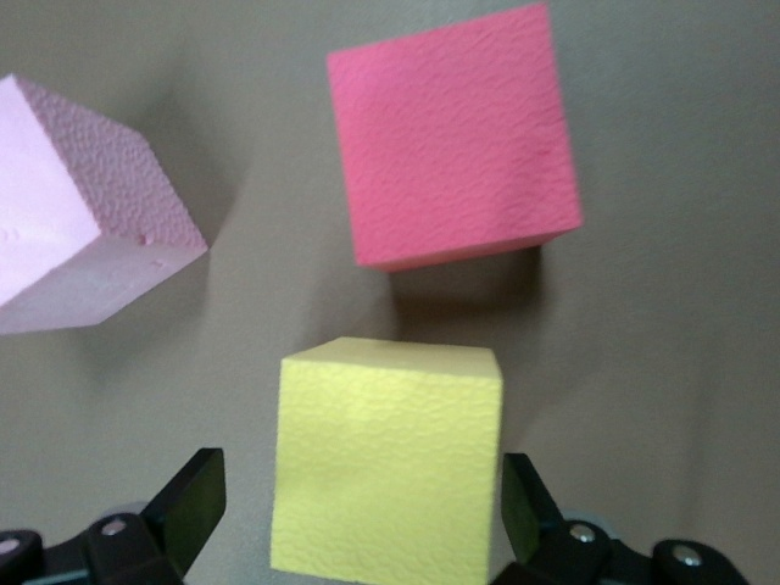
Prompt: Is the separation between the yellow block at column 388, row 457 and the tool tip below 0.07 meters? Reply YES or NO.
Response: YES

